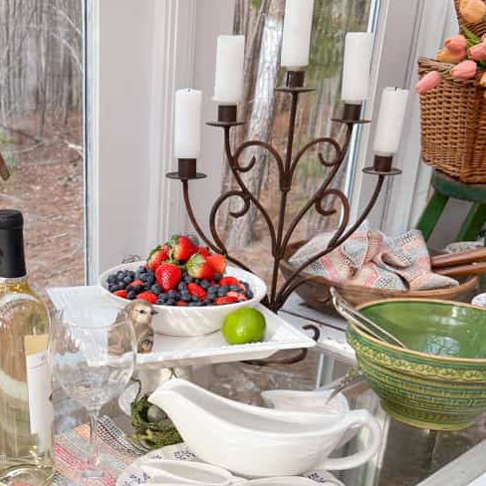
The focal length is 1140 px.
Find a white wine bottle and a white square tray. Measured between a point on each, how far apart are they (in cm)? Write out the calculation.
White wine bottle: pixel (15, 367), depth ~ 119.5 cm
White square tray: pixel (197, 344), depth ~ 140.4 cm
Gap in the image plane ~ 20.1 cm
Depth gap = 140.4 - 119.5 = 20.9 cm
Straight-line distance = sqrt(gap in the image plane**2 + depth gap**2) = sqrt(20.1**2 + 20.9**2) = 29.0 cm
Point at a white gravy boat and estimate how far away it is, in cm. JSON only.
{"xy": [263, 433], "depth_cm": 115.6}
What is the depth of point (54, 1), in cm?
153.8
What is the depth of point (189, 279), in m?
1.460
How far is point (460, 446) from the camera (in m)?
1.370
